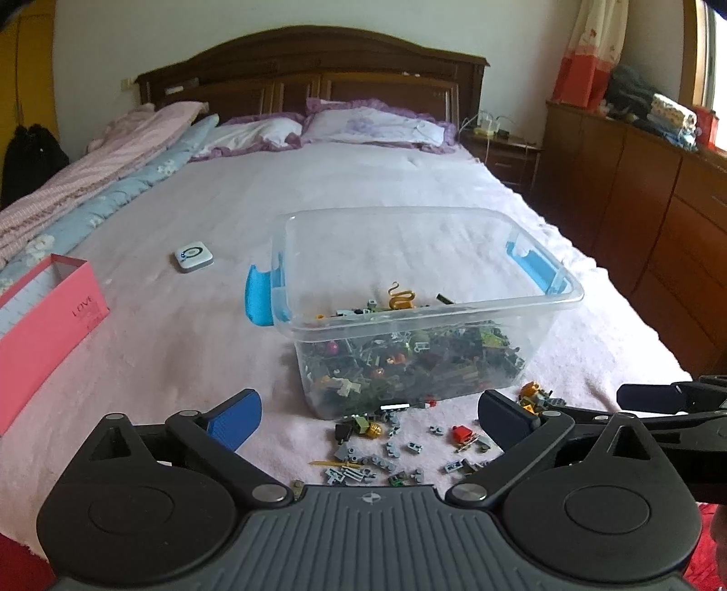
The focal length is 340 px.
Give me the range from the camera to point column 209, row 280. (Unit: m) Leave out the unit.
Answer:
0.502
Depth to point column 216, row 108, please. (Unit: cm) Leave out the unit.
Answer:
153.2
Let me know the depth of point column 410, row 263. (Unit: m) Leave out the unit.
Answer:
0.428
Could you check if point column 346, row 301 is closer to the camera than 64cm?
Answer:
Yes
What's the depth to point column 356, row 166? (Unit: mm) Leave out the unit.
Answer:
1087
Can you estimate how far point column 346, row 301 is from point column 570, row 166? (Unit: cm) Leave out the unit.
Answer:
177.7
